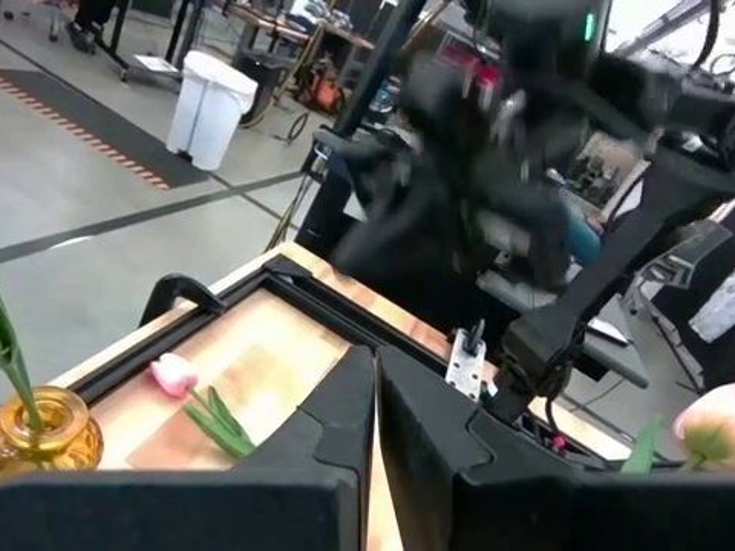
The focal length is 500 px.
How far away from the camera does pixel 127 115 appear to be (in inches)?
127.18

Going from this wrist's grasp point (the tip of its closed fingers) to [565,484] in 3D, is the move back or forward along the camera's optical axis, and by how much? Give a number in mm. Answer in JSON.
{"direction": "back", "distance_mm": 72}

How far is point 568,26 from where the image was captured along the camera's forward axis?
286 mm

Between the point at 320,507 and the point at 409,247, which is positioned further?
the point at 409,247

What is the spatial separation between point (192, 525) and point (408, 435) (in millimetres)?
48

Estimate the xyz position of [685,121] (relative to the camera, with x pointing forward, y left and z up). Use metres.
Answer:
(0.447, -0.273, 0.133)

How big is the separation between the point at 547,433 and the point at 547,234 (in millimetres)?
510

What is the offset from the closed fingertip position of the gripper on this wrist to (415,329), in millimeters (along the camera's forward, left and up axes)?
(672, -72, -65)

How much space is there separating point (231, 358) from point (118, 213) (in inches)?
79.17

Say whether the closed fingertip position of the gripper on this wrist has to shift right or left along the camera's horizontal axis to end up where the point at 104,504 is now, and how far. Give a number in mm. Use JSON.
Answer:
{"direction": "left", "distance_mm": 20}

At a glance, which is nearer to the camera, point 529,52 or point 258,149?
point 529,52

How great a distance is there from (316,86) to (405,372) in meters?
5.69

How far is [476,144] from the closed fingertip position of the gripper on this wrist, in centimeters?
21.8

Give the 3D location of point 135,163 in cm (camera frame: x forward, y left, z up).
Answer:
(274.3, 132.7, 64.3)

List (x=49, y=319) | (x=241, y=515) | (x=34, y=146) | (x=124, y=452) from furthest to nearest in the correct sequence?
(x=34, y=146) > (x=49, y=319) > (x=124, y=452) > (x=241, y=515)

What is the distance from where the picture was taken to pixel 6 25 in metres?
3.57

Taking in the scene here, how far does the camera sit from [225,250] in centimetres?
242.4

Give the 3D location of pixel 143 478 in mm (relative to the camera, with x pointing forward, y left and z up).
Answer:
(33, 16, -14)

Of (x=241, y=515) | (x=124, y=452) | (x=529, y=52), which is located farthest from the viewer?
(x=124, y=452)

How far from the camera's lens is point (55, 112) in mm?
2762

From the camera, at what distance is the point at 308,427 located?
67mm

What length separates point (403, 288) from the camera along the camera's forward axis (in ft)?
3.38

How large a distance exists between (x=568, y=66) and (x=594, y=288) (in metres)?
0.34

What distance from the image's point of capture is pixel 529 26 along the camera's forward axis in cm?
28.9

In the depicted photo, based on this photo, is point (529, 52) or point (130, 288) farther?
point (130, 288)

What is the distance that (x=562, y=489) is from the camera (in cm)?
3.8
